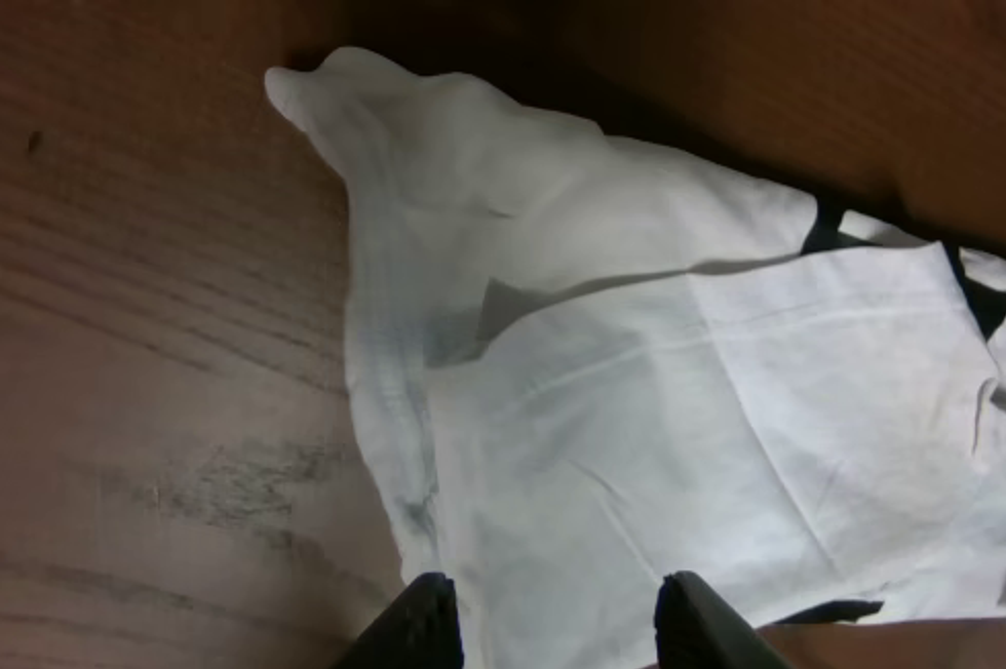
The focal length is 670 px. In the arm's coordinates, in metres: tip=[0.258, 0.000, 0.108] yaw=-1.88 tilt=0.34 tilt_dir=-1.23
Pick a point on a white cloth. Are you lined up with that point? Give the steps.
White cloth: pixel (662, 399)
Where the gripper would land: (457, 396)
Gap right in the picture ≈ 0.063 m
Gap up in the picture ≈ -0.003 m
Picture right, in the arm's axes = (cos(yaw), sin(yaw)) = (cos(-1.88), sin(-1.88)) = (-0.304, -0.953)
Picture up, in the arm's axes = (-sin(yaw), cos(yaw)) = (0.953, -0.304)
Move = gap right × picture right + gap up × picture up = 0.063 × (-0.304, -0.953) + (-0.003) × (0.953, -0.304) = (-0.022, -0.059) m
Target = tip + move = (0.258, 0.000) + (-0.022, -0.059) = (0.236, -0.059) m
Length of the move = √((-0.022)² + (-0.059)²) = 0.063 m
Lined up (within 0.02 m)? 0.063 ≥ 0.02, so no
